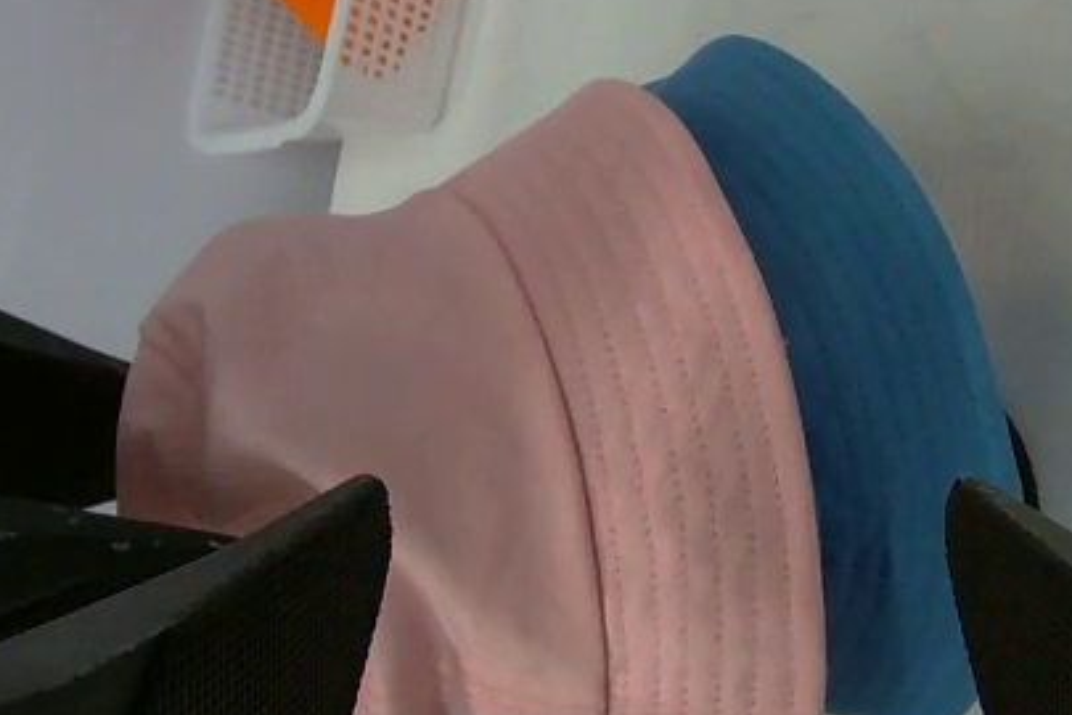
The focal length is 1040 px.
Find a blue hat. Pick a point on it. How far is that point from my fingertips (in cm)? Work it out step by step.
Where the fingertips would meet: at (670, 487), depth: about 14.9 cm
Blue hat: at (880, 258), depth: about 25.3 cm
Forward = object depth - fingertip depth = 25.3 - 14.9 = 10.4 cm
Right of the fingertips: about 5.0 cm
Down from the fingertips: about -4.4 cm
Distance = sqrt(forward^2 + right^2 + down^2) = sqrt(10.4^2 + 5.0^2 + (-4.4)^2) = 12.3 cm
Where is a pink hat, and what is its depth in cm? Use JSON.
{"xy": [509, 443], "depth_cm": 22.9}
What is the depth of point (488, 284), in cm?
23.7
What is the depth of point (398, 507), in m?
0.225
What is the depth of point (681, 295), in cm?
23.3
